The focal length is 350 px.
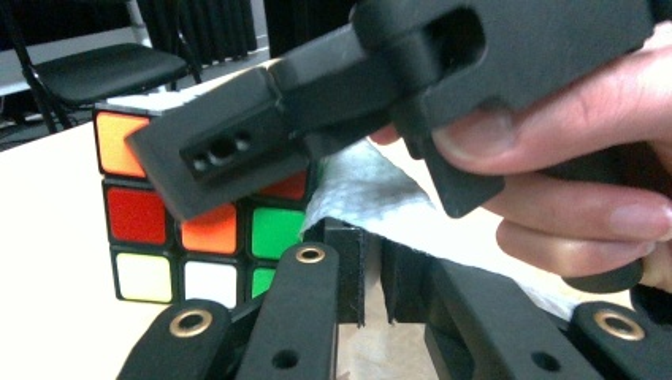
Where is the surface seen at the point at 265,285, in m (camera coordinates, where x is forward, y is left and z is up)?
(0.086, 0.018, -0.024)

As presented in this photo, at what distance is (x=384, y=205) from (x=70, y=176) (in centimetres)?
33.6

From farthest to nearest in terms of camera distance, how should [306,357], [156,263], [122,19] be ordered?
[122,19], [156,263], [306,357]

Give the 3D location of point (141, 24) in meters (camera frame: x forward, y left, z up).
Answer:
(1.539, 0.877, 0.750)

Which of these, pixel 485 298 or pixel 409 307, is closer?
pixel 485 298

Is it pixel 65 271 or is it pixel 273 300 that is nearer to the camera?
pixel 273 300

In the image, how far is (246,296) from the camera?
87 millimetres

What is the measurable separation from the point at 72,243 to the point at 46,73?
1.074 meters

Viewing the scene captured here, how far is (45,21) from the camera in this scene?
136.8 centimetres

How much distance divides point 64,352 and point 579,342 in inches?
9.30

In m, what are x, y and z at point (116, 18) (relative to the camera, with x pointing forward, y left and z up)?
(1.507, 0.971, 0.763)

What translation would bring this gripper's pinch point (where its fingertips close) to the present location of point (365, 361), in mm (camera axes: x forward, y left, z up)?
(68, -6, -83)

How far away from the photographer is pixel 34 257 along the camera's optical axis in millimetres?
238

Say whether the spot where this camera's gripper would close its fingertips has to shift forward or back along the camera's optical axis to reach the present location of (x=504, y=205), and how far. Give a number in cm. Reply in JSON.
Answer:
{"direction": "back", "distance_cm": 2.0}

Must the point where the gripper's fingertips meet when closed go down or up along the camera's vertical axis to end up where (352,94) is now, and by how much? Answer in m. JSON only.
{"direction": "up", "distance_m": 0.021}

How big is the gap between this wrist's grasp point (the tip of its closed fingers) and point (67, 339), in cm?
19.4

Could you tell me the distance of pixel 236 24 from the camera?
1888 mm

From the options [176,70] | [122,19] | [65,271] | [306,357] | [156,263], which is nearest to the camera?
[306,357]

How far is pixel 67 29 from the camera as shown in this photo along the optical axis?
1422 mm

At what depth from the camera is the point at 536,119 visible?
0.059 metres

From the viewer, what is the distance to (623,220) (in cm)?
7.6

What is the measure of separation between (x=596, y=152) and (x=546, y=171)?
0.037 ft

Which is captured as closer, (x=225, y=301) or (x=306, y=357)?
(x=306, y=357)

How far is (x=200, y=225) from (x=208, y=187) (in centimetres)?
1.5

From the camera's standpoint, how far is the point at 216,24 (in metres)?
1.821

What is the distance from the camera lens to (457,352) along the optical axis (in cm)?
7.5
